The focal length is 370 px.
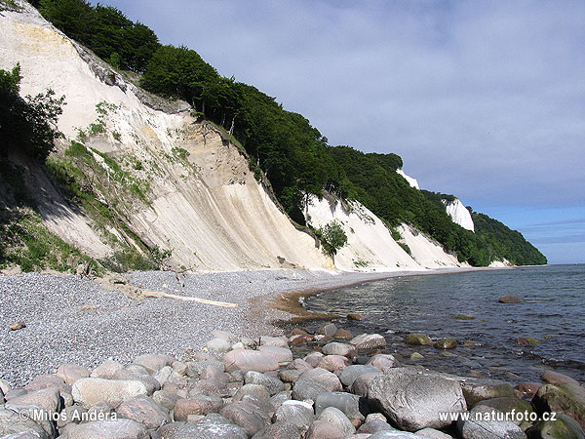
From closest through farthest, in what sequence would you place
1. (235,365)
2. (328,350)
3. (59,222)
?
(235,365) → (328,350) → (59,222)

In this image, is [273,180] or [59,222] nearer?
[59,222]

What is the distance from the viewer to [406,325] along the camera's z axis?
1454 cm

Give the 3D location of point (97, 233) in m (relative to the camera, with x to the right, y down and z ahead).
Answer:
(-8.67, 0.63, 16.64)

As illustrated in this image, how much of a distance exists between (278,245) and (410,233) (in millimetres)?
47268

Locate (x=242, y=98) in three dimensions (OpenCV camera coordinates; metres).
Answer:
(-4.90, -11.84, 36.41)

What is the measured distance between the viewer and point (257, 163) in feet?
124

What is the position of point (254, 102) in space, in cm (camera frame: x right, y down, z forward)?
(-478, -1485, 4759)

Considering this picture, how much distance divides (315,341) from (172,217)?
1514cm

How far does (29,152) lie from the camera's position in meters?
15.9

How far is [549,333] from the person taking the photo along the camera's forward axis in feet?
42.4

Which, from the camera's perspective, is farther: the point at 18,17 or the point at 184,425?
the point at 18,17

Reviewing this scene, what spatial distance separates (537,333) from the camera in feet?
42.5

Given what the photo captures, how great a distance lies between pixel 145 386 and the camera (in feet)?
20.6

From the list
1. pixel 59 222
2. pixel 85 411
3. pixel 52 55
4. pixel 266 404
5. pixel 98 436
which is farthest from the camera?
pixel 52 55

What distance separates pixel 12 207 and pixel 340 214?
42.5m

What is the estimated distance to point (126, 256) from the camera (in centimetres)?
1675

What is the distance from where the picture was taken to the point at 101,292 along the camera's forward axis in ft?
38.7

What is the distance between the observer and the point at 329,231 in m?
42.9

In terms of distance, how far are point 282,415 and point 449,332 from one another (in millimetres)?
9593

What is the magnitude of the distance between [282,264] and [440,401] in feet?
85.2

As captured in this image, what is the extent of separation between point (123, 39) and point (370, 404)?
39.0 metres

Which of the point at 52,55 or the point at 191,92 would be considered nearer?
the point at 52,55
